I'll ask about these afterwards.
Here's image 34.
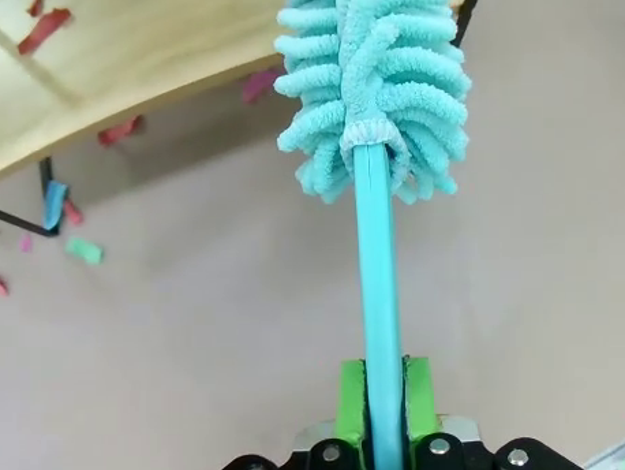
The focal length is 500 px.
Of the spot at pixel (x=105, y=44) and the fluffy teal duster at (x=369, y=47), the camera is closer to the fluffy teal duster at (x=369, y=47).
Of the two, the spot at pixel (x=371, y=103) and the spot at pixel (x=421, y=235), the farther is the spot at pixel (x=421, y=235).
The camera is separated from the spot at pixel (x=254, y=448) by 417 millimetres.
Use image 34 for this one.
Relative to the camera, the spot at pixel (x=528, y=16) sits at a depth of 488 millimetres.
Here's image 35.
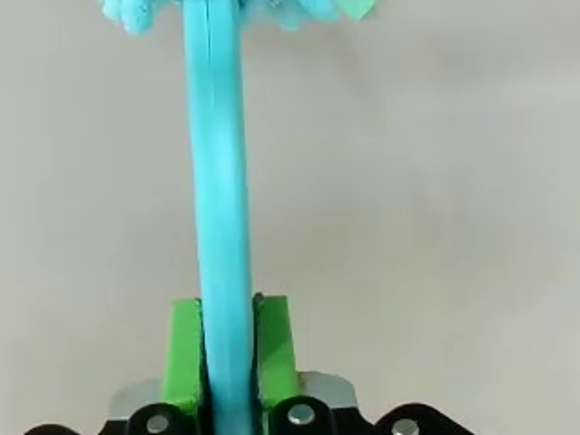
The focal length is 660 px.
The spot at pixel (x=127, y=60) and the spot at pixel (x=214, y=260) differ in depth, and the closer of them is the spot at pixel (x=214, y=260).
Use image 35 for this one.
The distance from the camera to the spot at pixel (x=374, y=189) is 344 millimetres.
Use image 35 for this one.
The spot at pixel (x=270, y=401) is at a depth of 118 millimetres.
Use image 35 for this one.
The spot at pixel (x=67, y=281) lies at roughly 379 millimetres from the camera.
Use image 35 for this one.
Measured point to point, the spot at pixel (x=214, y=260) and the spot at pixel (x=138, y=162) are 247 millimetres apart.
